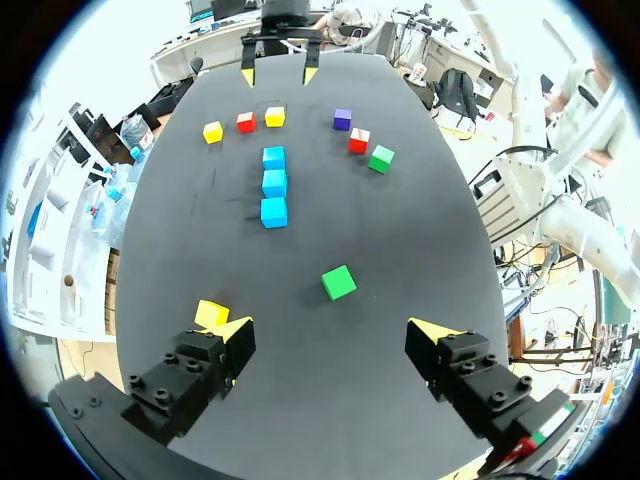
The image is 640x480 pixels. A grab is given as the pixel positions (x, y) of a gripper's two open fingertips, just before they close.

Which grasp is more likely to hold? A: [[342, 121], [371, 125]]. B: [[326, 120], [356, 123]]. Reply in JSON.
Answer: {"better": "B", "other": "finger_hits_object"}

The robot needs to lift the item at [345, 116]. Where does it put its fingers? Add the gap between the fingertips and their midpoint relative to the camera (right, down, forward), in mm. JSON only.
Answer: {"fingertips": [[328, 122], [354, 124]], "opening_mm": 50, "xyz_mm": [24, -231, 353]}

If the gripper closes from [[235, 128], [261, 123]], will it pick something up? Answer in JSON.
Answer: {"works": true}

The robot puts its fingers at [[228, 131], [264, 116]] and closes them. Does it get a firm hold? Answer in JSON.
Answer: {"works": true}

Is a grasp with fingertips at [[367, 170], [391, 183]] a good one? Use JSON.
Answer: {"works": false, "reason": "slips"}

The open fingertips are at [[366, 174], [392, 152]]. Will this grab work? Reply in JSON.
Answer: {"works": true}

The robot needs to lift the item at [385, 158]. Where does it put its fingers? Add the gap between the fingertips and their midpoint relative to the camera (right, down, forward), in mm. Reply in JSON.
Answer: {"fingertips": [[366, 156], [394, 169]], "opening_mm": 51, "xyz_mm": [83, -134, 321]}

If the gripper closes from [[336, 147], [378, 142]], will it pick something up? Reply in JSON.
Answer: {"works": true}

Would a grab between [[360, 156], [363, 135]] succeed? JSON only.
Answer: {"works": true}

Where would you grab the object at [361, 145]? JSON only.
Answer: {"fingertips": [[344, 141], [372, 148]]}

